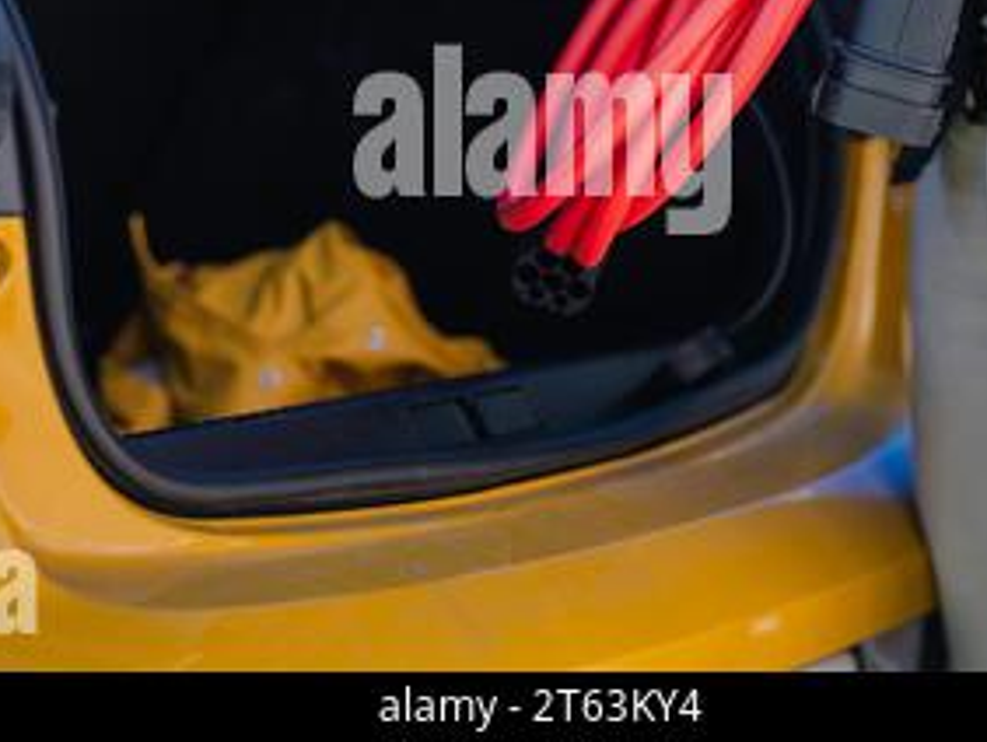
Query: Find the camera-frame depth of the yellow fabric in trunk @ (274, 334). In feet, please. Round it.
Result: 8
